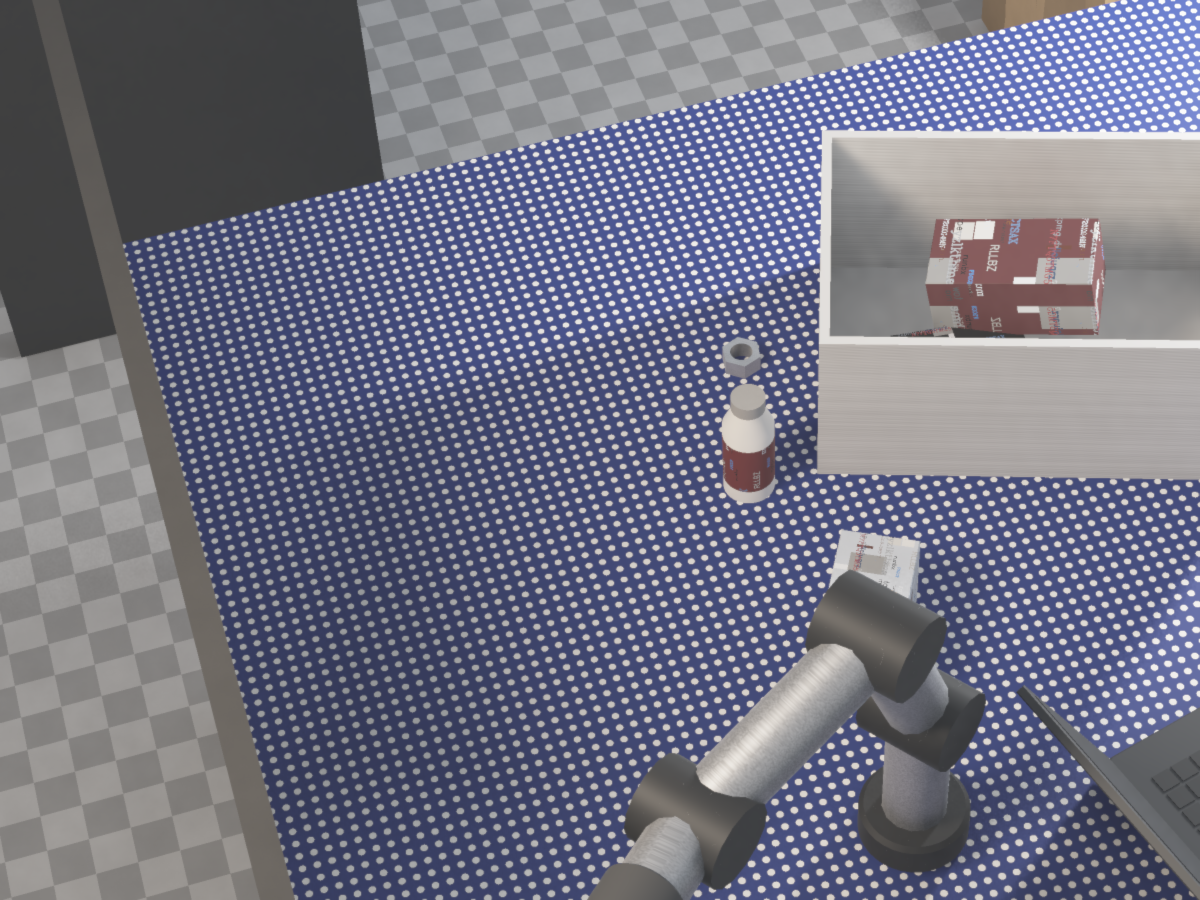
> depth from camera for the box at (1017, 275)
7.7 ft
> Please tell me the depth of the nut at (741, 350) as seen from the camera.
8.2 ft
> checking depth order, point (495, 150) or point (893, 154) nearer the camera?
Point (893, 154)
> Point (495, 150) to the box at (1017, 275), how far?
5.2 ft
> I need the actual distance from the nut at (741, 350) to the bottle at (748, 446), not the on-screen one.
0.6 ft
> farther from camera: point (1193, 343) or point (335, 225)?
Point (335, 225)
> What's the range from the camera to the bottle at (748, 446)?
7.6 ft
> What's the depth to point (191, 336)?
8.4 ft
